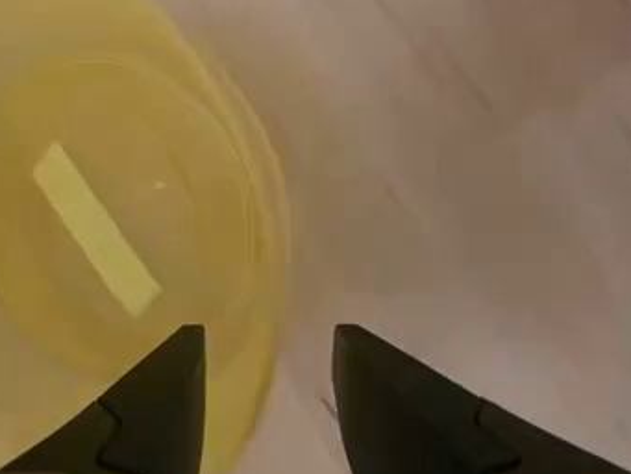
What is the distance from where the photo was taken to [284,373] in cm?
14.0

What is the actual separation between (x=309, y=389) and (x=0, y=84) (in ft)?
0.346

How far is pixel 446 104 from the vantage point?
0.120m

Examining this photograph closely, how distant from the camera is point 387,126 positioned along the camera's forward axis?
0.402ft

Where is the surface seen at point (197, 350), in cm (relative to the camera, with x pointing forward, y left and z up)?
(9.1, 1.8, -1.8)

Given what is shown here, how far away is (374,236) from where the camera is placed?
128mm

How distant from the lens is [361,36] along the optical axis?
0.393 feet

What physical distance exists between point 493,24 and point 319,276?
59 millimetres

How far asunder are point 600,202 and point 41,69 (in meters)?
0.122

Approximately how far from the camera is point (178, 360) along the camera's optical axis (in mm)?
85

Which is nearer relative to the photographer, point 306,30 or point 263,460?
point 306,30

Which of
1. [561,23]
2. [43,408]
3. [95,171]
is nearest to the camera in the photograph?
[561,23]

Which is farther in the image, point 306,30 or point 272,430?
point 272,430

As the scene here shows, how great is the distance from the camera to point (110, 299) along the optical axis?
0.475 ft

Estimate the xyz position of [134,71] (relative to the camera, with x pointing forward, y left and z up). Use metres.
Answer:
(0.130, 0.041, 0.037)

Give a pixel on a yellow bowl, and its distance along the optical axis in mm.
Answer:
(4,204), 146 mm

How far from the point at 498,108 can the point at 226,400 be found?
0.291 ft

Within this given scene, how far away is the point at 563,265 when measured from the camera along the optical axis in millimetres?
122
